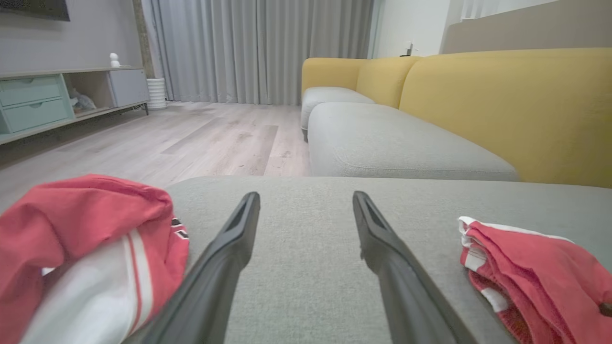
- garment (x, y): (535, 267)
- the surface at (230, 141) distance from the surface at (155, 237): 1.73m
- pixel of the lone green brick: can't see any lone green brick
- the low cabinet depth value: 1.52m
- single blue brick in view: no
- range to the surface at (382, 80): 1.87m
- can see the yellow-backed sofa: yes
